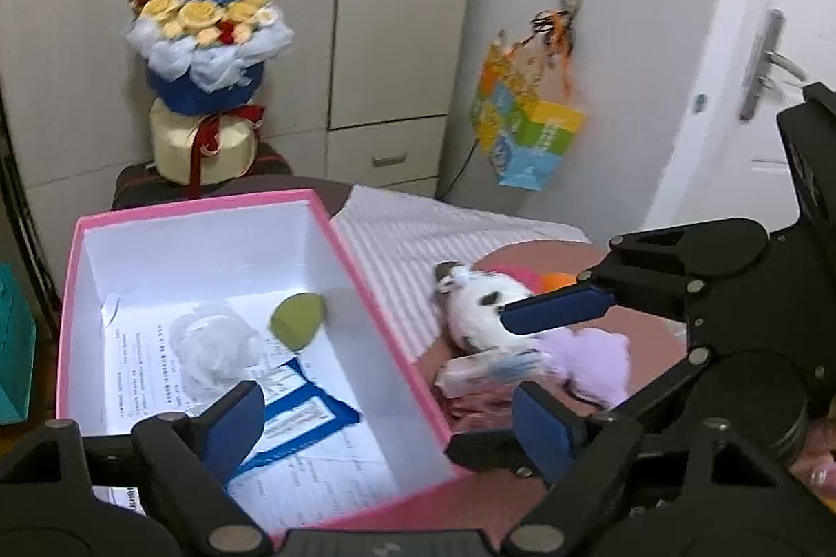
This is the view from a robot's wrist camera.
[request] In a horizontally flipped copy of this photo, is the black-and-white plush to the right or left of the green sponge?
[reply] Left
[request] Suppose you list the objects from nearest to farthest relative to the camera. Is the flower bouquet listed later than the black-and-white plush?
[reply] Yes
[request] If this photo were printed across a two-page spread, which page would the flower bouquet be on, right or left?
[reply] Left
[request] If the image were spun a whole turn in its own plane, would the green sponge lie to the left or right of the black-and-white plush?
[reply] Left
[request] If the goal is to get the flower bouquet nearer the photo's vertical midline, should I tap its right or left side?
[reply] Left
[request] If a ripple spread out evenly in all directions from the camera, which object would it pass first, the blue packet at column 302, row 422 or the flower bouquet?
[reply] The blue packet
